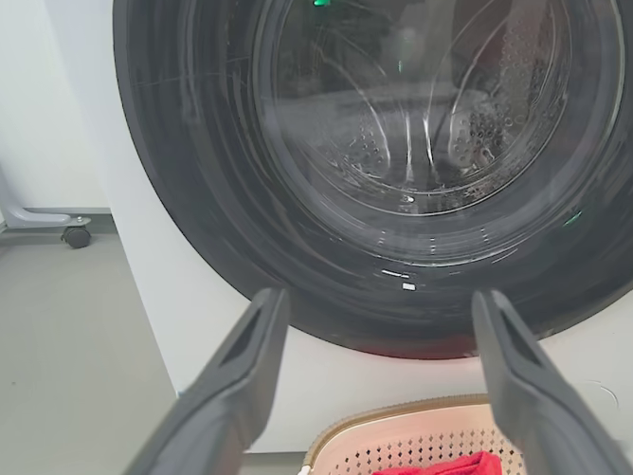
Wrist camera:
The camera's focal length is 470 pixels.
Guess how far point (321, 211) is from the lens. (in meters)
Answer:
Approximately 0.46 m.
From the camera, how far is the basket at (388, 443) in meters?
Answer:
Approximately 0.52 m.
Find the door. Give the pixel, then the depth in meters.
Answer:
(436, 83), 0.41 m
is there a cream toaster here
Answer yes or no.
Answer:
No.
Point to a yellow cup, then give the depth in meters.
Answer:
I can't see the yellow cup here.
